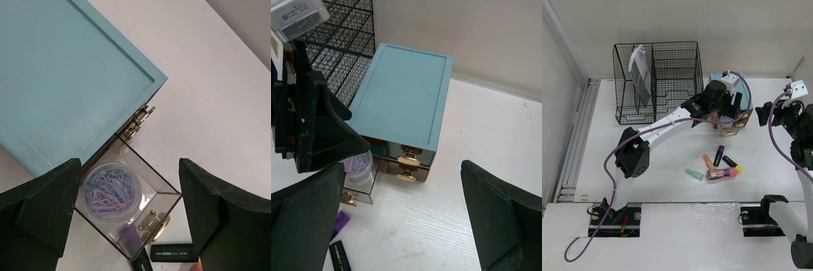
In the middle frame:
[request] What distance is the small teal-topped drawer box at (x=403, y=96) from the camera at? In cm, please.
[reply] ~41 cm.
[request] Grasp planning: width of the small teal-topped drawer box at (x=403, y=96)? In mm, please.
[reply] ~160 mm.
